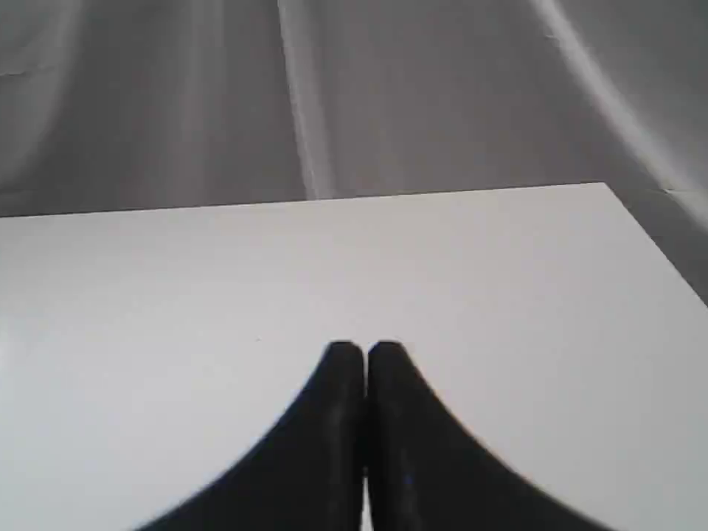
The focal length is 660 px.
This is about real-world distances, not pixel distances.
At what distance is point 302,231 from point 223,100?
0.211 metres

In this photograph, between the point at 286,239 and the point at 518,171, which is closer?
the point at 286,239

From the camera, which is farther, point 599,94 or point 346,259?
point 599,94

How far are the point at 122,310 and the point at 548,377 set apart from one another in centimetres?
32.1

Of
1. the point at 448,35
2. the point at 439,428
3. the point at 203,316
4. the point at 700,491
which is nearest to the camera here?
the point at 439,428

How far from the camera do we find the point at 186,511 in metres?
0.065

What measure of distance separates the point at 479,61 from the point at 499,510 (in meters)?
0.748

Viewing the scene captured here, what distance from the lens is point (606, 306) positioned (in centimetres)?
50.8

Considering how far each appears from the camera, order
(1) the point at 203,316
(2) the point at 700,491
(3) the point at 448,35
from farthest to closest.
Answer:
(3) the point at 448,35, (1) the point at 203,316, (2) the point at 700,491

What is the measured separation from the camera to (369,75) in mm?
752

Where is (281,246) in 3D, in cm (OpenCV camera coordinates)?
(-6.7, -1.8, 61.1)

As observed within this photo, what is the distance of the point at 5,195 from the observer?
2.569ft

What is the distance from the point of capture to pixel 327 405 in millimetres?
91

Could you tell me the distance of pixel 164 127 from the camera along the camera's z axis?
0.748 meters

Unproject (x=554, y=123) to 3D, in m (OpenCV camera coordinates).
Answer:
(0.242, -0.171, 0.790)

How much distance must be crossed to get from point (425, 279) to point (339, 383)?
1.506ft

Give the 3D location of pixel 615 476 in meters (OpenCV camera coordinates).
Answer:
(0.141, 0.114, 0.360)

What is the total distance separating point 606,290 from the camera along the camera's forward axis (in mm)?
530

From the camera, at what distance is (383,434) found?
0.086m

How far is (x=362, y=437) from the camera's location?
0.323 ft

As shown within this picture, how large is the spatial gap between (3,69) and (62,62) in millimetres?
63

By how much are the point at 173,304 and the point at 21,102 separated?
0.366 meters

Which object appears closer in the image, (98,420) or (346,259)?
(98,420)
